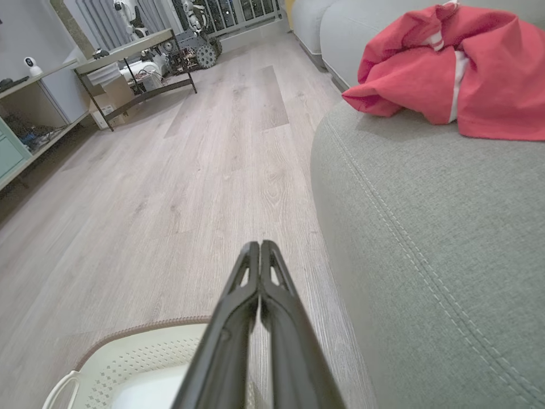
As for the point at (464, 140) and the point at (3, 179), the farther away is the point at (3, 179).
The point at (401, 61) sits 33 cm from the camera.
Measured from the camera, the point at (122, 85) sits behind the point at (227, 130) by 73 cm.
The point at (184, 112) has a depth from the camera of 197 cm.
The distance from the point at (154, 208) to the point at (184, 112) is 111 cm.
The point at (154, 208) is at a depth of 109 cm.
